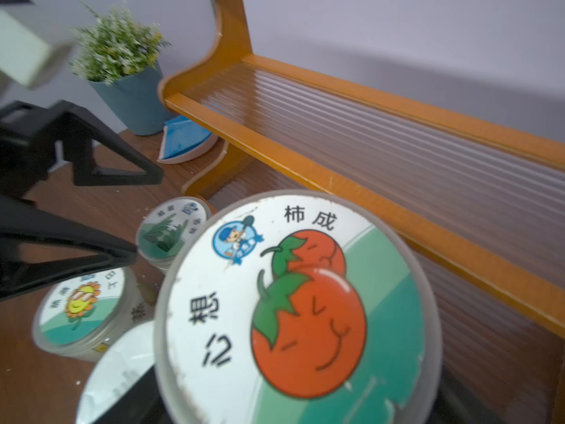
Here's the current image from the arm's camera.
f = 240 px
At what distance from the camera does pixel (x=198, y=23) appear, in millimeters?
approx. 640 millimeters
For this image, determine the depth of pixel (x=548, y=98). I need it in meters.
approx. 0.368 meters
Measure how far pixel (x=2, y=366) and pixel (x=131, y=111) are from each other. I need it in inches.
approx. 16.7 inches
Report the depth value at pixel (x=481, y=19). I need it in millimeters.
approx. 365 millimeters
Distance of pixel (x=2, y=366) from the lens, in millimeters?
approx. 281 millimeters
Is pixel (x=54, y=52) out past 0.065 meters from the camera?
yes
